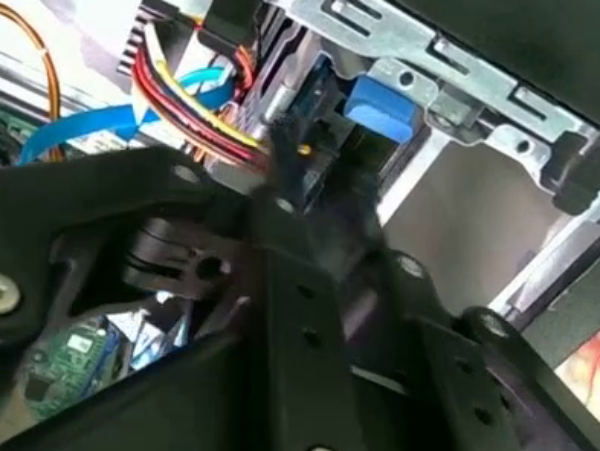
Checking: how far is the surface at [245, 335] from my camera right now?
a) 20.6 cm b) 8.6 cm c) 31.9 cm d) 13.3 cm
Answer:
b)
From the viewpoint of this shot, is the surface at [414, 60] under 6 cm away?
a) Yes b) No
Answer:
b)
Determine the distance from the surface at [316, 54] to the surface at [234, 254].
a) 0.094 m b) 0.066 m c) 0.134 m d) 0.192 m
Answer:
b)
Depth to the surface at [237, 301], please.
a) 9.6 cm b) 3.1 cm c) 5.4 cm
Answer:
a)
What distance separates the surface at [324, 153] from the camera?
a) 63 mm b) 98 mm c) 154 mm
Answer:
c)
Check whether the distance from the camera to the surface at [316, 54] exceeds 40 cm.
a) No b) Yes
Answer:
a)
